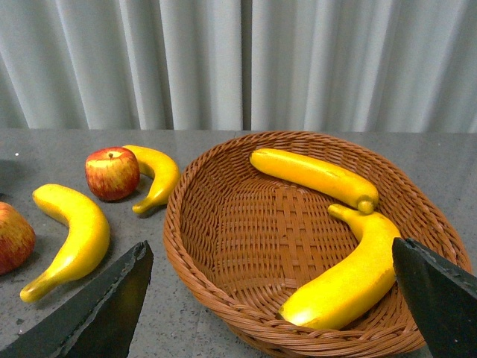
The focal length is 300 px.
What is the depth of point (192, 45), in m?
0.59
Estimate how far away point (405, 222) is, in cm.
29.5
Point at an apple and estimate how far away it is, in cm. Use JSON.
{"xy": [112, 168], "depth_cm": 37.8}
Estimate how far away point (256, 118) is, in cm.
64.5
